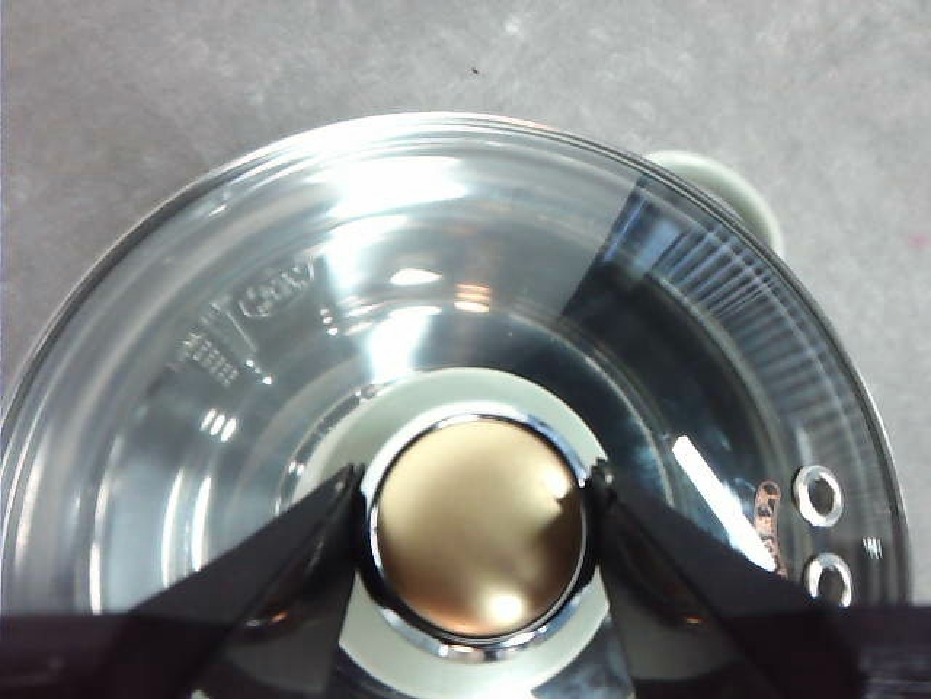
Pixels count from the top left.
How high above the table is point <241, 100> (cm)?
It's 0.0 centimetres up.
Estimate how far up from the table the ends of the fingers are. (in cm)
I'd estimate 19.5 centimetres.
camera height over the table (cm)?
The camera is at 33.0 centimetres.
